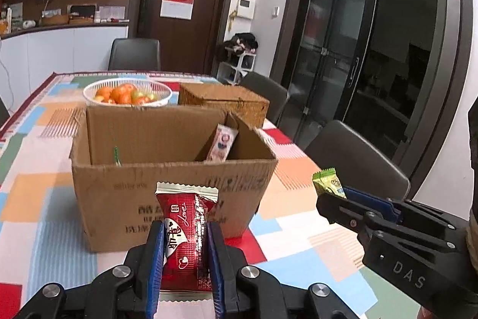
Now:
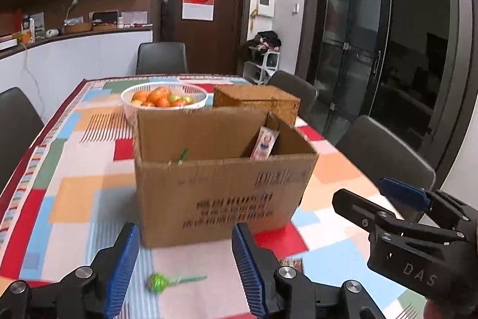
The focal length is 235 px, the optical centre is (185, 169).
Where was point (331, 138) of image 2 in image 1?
[300, 142]
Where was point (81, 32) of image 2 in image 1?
[57, 24]
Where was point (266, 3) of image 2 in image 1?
[246, 5]
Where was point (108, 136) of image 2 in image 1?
[67, 132]
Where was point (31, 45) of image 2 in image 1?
[6, 36]
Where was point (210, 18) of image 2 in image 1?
[188, 17]
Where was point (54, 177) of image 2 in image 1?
[9, 173]
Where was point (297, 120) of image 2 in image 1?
[266, 122]
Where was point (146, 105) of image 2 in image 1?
[107, 102]
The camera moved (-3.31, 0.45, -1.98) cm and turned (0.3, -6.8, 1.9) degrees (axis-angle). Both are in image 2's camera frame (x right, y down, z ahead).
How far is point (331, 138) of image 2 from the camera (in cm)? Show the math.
Match in image 1: (300, 142)
Lens distortion: too large to triangulate
Depth ~ 161.4 cm
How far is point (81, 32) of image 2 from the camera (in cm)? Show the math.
Match in image 1: (57, 24)
Lens distortion: too large to triangulate
Depth ~ 160.4 cm
